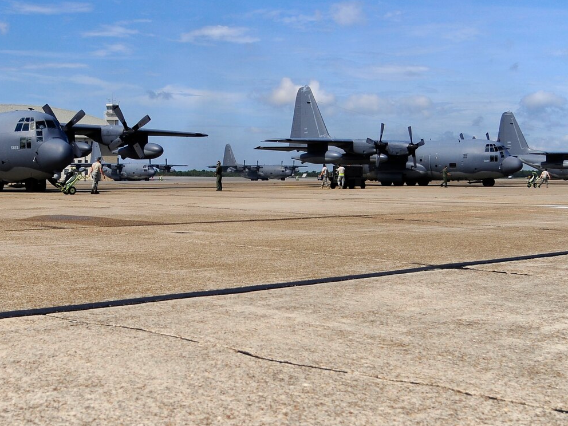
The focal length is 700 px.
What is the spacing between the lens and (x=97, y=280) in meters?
6.37

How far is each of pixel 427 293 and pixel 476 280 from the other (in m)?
0.98

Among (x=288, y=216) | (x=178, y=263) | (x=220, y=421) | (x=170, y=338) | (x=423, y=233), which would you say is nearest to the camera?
(x=220, y=421)

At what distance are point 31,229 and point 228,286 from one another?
6.22 m

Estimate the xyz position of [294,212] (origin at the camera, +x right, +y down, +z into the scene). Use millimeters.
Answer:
(227, -16, 17035)

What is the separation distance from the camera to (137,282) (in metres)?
6.33

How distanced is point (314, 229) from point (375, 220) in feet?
9.48

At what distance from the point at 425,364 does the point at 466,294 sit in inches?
93.4

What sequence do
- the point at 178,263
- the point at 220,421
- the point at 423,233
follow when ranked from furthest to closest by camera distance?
the point at 423,233 → the point at 178,263 → the point at 220,421

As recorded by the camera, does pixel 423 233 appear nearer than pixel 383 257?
No

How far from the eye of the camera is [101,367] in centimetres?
361

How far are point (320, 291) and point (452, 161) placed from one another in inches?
1681

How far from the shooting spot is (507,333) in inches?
182

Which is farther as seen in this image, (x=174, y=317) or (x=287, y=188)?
(x=287, y=188)

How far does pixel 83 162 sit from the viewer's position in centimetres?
7524

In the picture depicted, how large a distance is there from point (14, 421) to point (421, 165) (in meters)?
47.6

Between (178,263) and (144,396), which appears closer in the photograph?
(144,396)

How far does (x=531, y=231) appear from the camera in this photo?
1250 centimetres

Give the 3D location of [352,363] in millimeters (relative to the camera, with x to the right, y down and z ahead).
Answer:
(367, 820, 3805)

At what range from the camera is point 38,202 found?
20.0 meters

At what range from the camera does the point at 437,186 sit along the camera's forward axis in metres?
51.0

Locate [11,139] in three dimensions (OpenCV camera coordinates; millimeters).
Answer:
(-10194, -2726, 25444)

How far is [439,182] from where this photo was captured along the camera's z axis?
64146 millimetres
